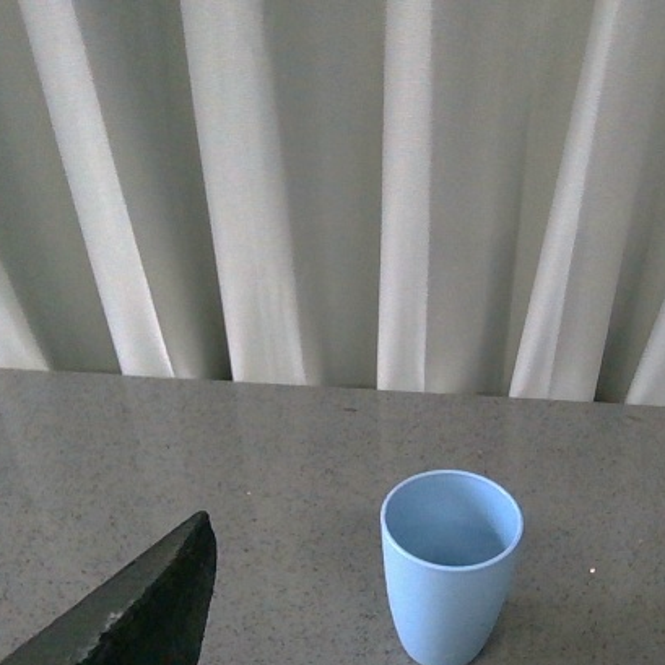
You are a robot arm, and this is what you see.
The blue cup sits 0.23 m from the gripper's fingertips.
